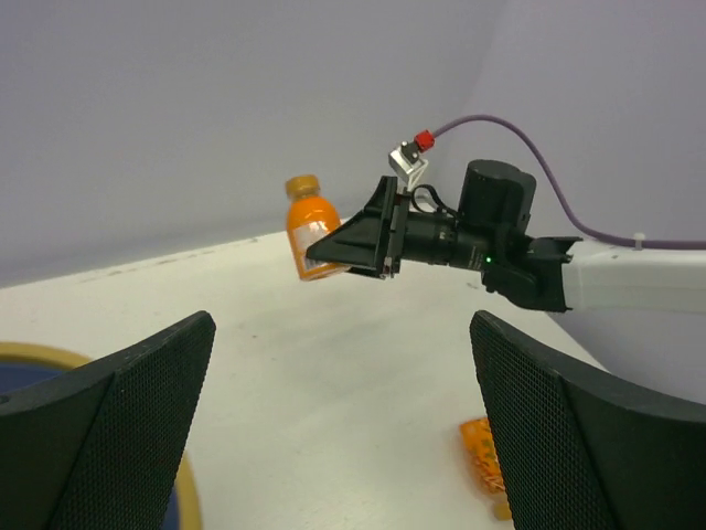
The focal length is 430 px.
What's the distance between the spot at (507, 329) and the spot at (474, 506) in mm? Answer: Around 496 mm
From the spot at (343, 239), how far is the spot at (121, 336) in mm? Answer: Around 350 mm
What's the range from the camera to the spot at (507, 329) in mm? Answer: Around 127 mm
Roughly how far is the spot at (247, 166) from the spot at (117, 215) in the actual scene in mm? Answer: Around 214 mm
